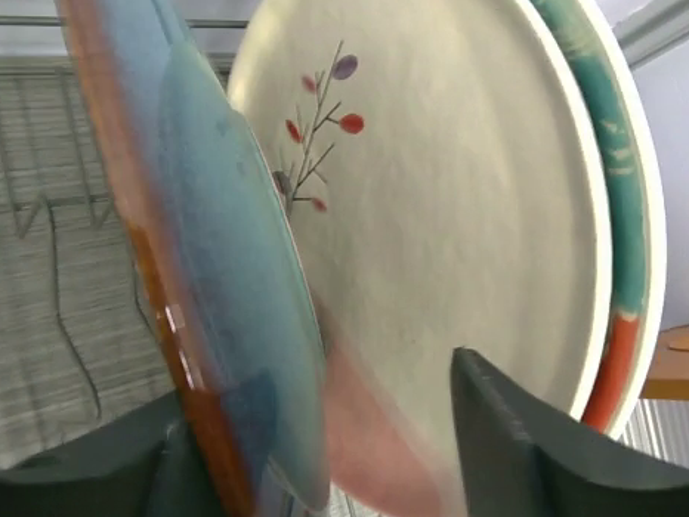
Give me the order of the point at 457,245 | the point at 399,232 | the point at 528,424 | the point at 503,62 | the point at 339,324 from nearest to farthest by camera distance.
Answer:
the point at 528,424
the point at 503,62
the point at 457,245
the point at 399,232
the point at 339,324

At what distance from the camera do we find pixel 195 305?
0.082 metres

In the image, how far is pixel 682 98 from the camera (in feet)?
1.390

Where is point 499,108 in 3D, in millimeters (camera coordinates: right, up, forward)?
(41, 40, 155)

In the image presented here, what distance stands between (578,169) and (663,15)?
35.9cm

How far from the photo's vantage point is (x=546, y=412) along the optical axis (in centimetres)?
9.8

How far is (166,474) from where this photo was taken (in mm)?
80

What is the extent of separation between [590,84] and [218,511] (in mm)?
122

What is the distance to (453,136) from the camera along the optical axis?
171 mm

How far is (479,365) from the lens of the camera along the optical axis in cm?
12.7

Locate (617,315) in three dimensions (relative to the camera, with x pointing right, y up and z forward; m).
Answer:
(0.066, -0.014, 0.136)

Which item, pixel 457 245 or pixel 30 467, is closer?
pixel 30 467

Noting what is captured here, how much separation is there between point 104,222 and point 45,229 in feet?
0.086

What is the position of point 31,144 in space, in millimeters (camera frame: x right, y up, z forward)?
(-148, 54, 280)

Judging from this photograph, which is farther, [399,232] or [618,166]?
[399,232]

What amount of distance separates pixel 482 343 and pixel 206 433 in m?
0.105

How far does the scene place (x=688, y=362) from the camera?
0.306 metres

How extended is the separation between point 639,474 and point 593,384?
8.2 centimetres

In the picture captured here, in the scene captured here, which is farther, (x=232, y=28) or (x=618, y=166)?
(x=232, y=28)

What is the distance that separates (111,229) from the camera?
0.945 ft

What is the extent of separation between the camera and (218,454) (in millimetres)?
88

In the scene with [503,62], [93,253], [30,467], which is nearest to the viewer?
[30,467]

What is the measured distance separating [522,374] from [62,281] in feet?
0.710
